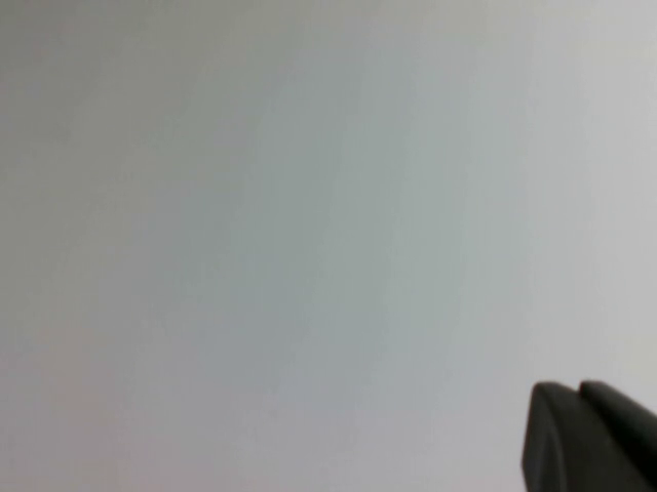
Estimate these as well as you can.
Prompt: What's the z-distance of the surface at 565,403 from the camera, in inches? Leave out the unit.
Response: 4.1

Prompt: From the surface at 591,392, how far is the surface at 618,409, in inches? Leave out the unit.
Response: 0.3

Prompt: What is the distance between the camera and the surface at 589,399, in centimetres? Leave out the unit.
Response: 10.5

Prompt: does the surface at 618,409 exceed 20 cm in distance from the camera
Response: no

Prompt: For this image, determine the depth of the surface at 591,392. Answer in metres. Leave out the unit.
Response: 0.108

